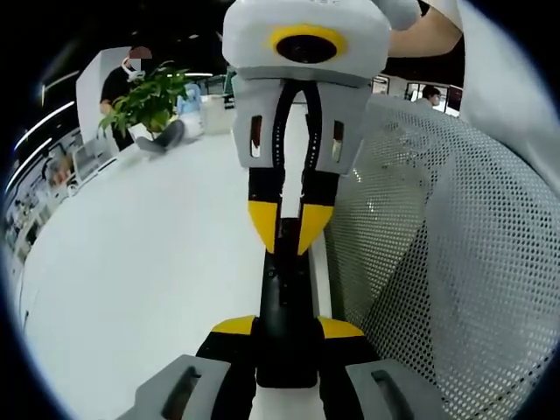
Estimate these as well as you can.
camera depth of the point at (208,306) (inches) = 5.1
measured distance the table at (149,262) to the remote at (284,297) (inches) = 6.1
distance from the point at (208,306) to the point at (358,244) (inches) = 6.0
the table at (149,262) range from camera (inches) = 6.2
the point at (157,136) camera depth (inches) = 18.1
